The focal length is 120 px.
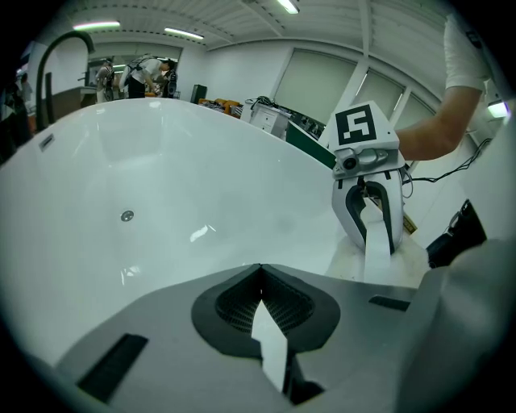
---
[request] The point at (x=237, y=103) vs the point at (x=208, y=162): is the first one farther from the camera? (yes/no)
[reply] yes
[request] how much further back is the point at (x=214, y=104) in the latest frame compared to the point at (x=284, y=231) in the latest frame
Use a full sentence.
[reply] How much farther the point at (x=214, y=104) in the latest frame is than the point at (x=284, y=231) in the latest frame from the camera: 231.0 cm.
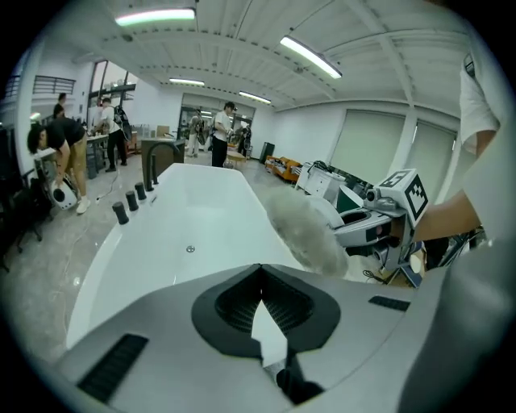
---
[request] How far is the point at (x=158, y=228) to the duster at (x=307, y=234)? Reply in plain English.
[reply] Straight-line distance, the point at (x=158, y=228) to the duster at (x=307, y=234): 80.5 cm.
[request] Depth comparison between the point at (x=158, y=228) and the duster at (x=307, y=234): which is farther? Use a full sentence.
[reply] Between the point at (x=158, y=228) and the duster at (x=307, y=234), the greater distance from the camera belongs to the point at (x=158, y=228).
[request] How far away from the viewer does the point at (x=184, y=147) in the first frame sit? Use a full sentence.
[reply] The camera sees the point at (x=184, y=147) in the first frame at a depth of 58.1 cm.
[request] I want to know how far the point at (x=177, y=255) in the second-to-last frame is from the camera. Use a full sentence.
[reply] The distance between the lens and the point at (x=177, y=255) in the second-to-last frame is 40.4 cm.
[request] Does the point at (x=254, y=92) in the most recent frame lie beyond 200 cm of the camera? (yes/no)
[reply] yes
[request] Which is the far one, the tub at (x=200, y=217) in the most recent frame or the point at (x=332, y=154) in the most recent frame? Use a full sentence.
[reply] As for the tub at (x=200, y=217) in the most recent frame and the point at (x=332, y=154) in the most recent frame, the farther away is the point at (x=332, y=154) in the most recent frame.
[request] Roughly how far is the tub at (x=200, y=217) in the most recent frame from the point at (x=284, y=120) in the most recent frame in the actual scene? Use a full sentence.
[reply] The 3D distance between the tub at (x=200, y=217) in the most recent frame and the point at (x=284, y=120) in the most recent frame comes to 516.3 cm.
